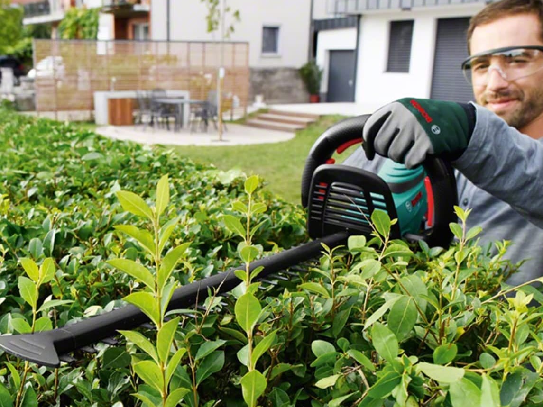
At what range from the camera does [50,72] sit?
19.0m

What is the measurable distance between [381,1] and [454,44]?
9.88 feet

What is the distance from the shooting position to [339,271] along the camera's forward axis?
1.22 m

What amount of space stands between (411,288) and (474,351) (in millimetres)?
196

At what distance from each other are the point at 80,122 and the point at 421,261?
19293 mm

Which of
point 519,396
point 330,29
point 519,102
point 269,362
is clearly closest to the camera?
point 519,396

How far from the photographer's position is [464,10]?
19.3 metres

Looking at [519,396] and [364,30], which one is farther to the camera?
[364,30]

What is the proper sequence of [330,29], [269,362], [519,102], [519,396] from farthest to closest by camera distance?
[330,29] → [519,102] → [269,362] → [519,396]

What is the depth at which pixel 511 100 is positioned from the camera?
2358mm

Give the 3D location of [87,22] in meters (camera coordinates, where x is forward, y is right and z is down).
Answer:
(29.85, -9.24, -9.09)

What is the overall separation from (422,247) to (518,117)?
1.23 meters

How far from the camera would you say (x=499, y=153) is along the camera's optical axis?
4.54 ft

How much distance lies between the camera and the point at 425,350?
967mm

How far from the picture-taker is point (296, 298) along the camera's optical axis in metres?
1.02

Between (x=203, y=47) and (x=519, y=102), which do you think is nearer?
(x=519, y=102)

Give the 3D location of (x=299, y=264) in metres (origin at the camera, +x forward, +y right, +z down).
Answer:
(1.24, 0.06, 0.13)

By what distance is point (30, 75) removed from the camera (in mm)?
26124

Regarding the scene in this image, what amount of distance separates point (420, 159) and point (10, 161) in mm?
2092

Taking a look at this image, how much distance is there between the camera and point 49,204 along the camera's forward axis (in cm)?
206

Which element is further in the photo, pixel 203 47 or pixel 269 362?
pixel 203 47

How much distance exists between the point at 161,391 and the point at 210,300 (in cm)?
26

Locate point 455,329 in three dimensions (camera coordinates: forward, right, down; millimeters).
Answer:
(918, 285, 195)
